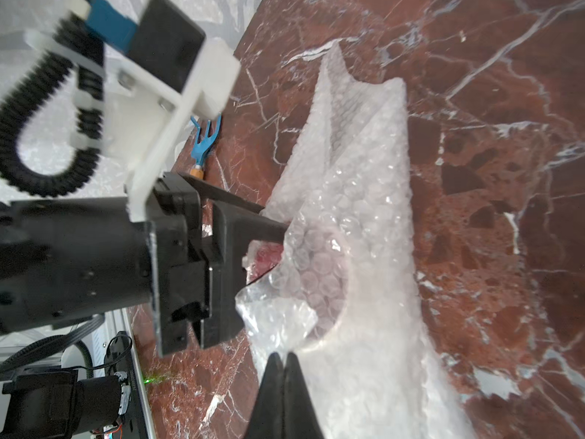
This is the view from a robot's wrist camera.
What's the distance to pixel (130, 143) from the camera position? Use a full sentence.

The z-distance from the camera to pixel (130, 143) is 118 millimetres.

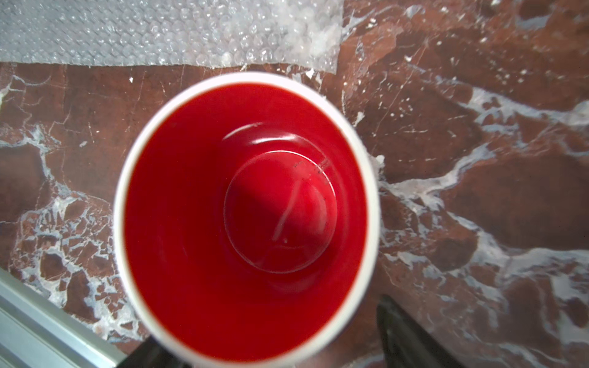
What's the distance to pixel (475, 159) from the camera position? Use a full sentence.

The z-distance from the camera to pixel (475, 159) is 127 millimetres.

